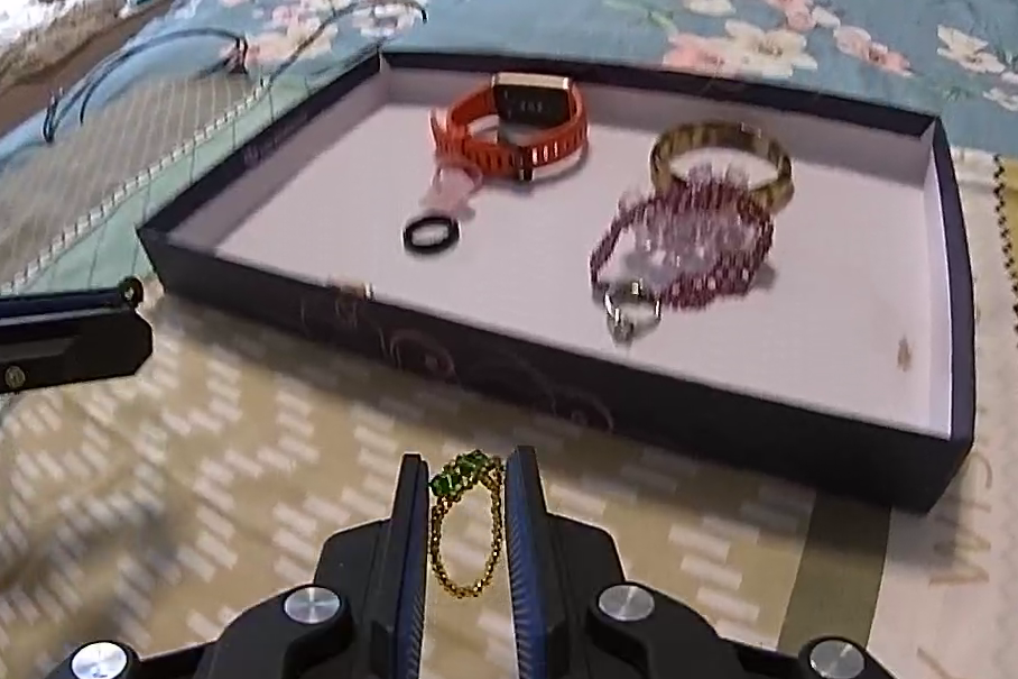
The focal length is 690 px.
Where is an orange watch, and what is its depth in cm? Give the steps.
Pixel: (547, 103)
Edges: (432, 127), (586, 127)
Size in pixels = 586 − 432 = 154 px
Actual size ≈ 7.1 cm
Depth = focal length × actual size ÷ size in pixels = 690 × 7.1 ÷ 154 = 31.8 cm
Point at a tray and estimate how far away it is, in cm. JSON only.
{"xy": [834, 377], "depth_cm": 18.8}
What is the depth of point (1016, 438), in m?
0.156
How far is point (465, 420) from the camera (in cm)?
20.4
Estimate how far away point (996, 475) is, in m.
0.149
